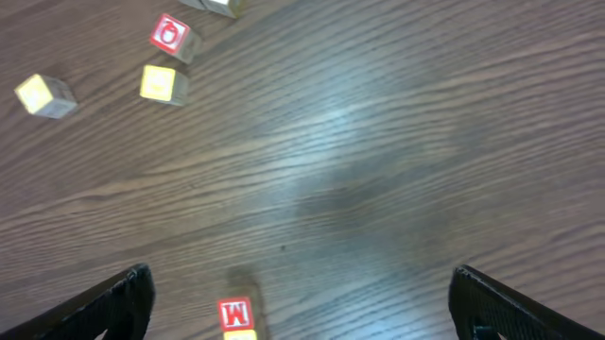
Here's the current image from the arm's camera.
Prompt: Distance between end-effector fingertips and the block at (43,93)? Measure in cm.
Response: 34.0cm

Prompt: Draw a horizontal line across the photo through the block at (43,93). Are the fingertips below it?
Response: yes

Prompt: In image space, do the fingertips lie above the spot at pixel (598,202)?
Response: no

